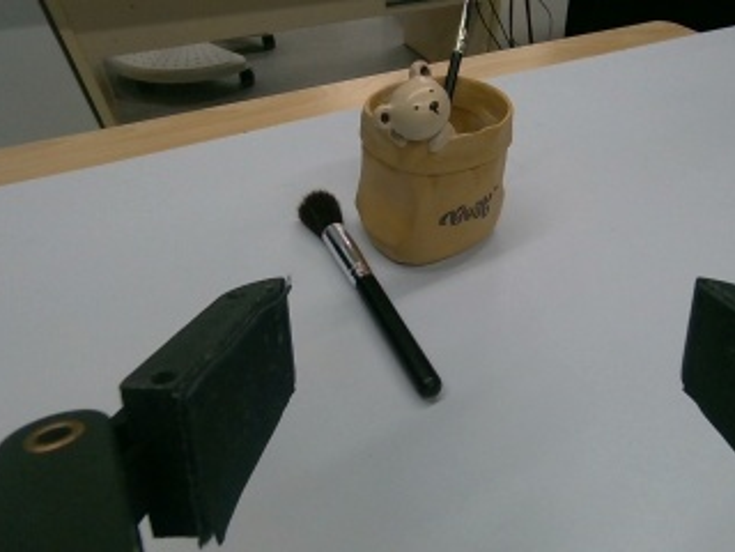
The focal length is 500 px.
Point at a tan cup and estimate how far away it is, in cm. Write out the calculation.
Location: (430, 194)
Edge pixels: (361, 167), (500, 175)
Span in the image = sqrt((500 - 361)**2 + (175 - 167)**2) = 139 px
True span ~ 7.3 cm
Distance = focal length * true span / span in the image = 500 * 7.3 / 139 = 26.3 cm
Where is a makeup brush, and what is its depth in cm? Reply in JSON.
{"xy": [320, 210], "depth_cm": 28.8}
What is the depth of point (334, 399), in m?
0.218
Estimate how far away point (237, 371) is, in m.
0.076
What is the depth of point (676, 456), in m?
0.205
